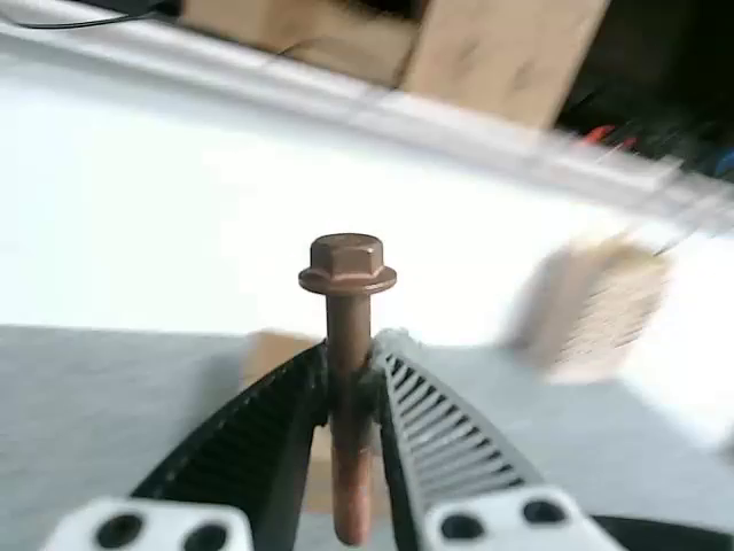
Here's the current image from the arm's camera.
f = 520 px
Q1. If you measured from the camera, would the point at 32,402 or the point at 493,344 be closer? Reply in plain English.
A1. Comparing the point at 32,402 and the point at 493,344, the smaller distance from the camera belongs to the point at 32,402.

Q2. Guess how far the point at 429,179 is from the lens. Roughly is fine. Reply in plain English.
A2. The point at 429,179 is at a depth of 56 centimetres.

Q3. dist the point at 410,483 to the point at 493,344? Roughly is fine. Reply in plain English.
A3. The direct distance between the point at 410,483 and the point at 493,344 works out to 65 centimetres.

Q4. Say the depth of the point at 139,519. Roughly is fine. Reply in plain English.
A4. In camera coordinates, the point at 139,519 has a depth of 7 centimetres.

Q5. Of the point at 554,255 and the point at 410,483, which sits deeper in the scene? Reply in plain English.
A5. Comparing how far the point at 554,255 and the point at 410,483 are from the camera, the farther is the point at 554,255.

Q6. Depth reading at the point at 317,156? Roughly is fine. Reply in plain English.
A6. Measured from the camera, the point at 317,156 is 50 centimetres away.

